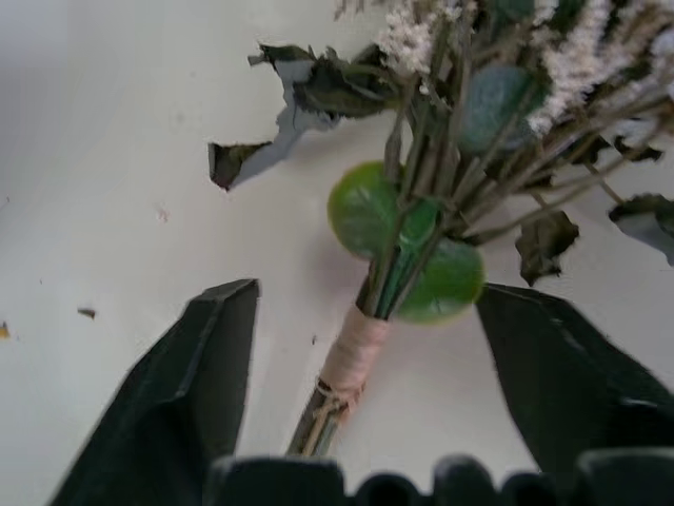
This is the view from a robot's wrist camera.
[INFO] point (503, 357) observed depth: 96 millimeters
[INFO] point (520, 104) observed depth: 92 millimeters
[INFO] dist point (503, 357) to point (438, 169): 46 millimeters
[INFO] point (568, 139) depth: 97 millimeters
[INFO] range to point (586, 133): 99 millimeters
